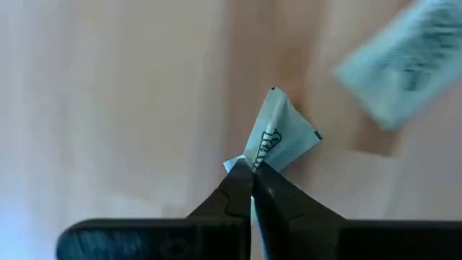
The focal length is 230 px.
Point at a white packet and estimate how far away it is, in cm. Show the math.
Pixel: (405, 67)
Edges: (388, 26), (442, 89)
Apparent span = sqrt((442 - 388)^2 + (89 - 26)^2) = 83 px
Physical span: about 3.4 cm
Distance from the camera = focal length * physical span / apparent span = 230 * 3.4 / 83 = 9.4 cm
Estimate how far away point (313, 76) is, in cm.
9.9
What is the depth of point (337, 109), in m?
0.10
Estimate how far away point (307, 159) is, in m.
0.11
